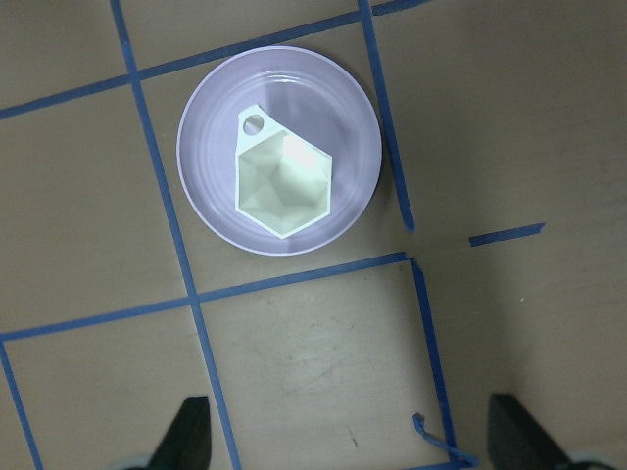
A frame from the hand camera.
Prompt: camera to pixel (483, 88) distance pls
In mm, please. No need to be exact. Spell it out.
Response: four hundred thirty-five millimetres

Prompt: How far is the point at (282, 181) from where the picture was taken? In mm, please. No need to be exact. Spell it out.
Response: four hundred thirty-two millimetres

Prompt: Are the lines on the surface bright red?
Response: No, they are blue.

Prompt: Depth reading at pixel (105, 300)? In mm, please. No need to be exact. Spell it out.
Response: four hundred ninety-nine millimetres

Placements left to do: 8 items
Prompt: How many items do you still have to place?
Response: There are 8 items left to place.

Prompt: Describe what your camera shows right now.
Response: A round, pale purple plate lies on a tan surface marked with a grid of blue lines. On the plate is a pale green, six-sided object with a small tab that has a hole in it. Dark, blurry gripper tips show at the bottom corners of the view.

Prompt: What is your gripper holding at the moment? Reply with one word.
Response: Nothing

